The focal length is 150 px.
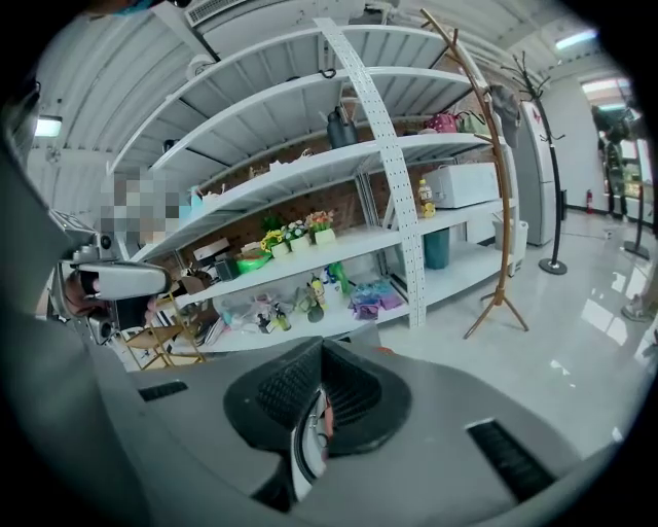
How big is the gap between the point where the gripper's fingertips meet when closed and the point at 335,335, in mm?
841

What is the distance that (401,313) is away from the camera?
2.688 feet

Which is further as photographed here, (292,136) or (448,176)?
(292,136)

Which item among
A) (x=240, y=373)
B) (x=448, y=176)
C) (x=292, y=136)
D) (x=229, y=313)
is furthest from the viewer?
(x=229, y=313)

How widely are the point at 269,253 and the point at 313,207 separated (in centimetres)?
55.7

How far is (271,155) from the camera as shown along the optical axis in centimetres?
112.2

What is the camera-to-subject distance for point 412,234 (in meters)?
0.688

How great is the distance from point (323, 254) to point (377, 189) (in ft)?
2.886

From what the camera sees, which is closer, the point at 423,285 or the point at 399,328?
the point at 423,285

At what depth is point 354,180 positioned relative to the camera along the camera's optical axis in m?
1.188

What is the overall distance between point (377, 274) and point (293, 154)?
1.231m

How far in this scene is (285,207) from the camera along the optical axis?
1.266 m

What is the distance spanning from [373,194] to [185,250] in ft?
6.528

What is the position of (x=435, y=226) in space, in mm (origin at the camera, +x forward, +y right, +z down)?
(687, 553, -184)

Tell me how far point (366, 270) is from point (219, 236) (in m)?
1.448

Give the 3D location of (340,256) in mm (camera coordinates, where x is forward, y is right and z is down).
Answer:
(721, 66, -30)

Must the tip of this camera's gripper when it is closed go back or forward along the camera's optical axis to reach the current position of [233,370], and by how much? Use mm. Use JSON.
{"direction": "back", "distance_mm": 54}

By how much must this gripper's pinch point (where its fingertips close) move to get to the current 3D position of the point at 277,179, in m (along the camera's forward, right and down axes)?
(0.502, -0.207, -0.414)

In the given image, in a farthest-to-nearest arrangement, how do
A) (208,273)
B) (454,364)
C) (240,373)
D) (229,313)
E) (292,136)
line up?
1. (229,313)
2. (292,136)
3. (208,273)
4. (454,364)
5. (240,373)

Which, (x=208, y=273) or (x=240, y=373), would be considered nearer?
(x=240, y=373)

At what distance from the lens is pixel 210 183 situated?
1.130 meters

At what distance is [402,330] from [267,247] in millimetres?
1008

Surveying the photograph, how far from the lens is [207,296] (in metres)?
0.786

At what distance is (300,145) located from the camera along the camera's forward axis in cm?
110.3

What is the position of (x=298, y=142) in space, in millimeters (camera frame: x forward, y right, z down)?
(1070, -227, -981)

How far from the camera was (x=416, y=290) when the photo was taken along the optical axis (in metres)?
0.780

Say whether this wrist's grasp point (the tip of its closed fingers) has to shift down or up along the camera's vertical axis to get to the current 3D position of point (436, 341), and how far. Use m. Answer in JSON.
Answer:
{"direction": "down", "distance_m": 0.382}
